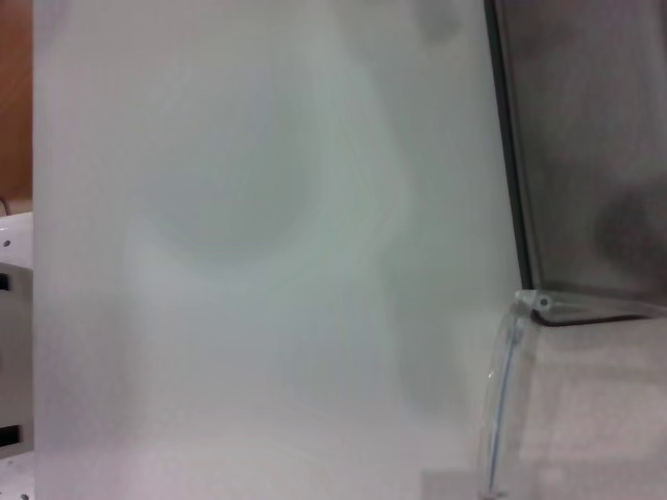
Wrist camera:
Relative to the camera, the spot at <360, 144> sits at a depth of 0.261 metres.
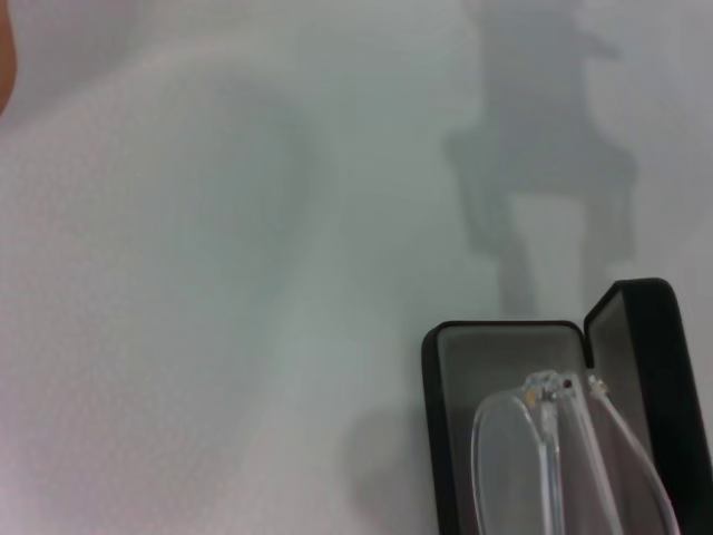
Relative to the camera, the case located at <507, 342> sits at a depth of 0.270 metres.
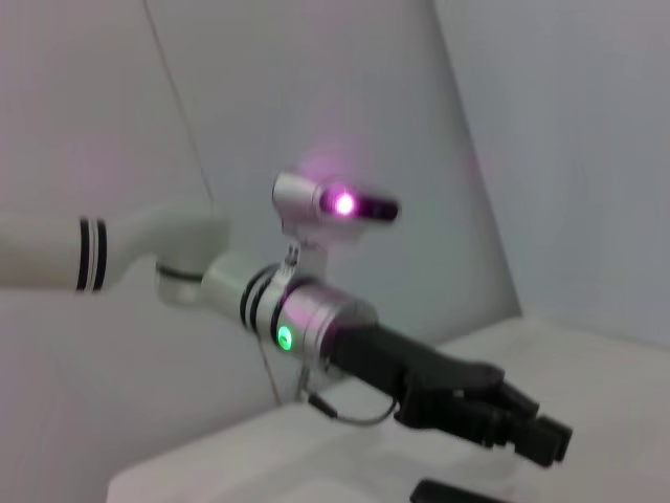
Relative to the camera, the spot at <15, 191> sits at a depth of 0.733 metres.
